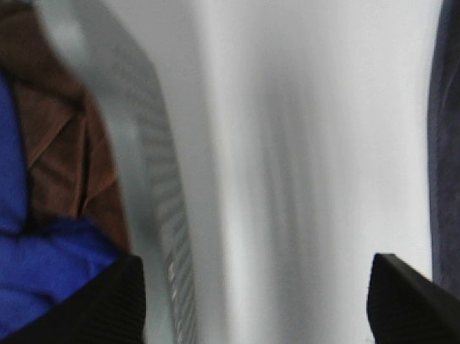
Q: lateral offset of the blue cloth located at (40, 267) from the gripper fingers?
A: Left by 0.119 m.
Q: find the forward offset of the brown cloth located at (71, 171) from the fingertips along the tool axis
A: Approximately 0.139 m.
Q: gripper to the brown cloth located at (71, 171): go left or go right?
A: Left.
Q: how far in front of the tool tip is the blue cloth located at (40, 267), along the approach
A: Approximately 0.100 m.
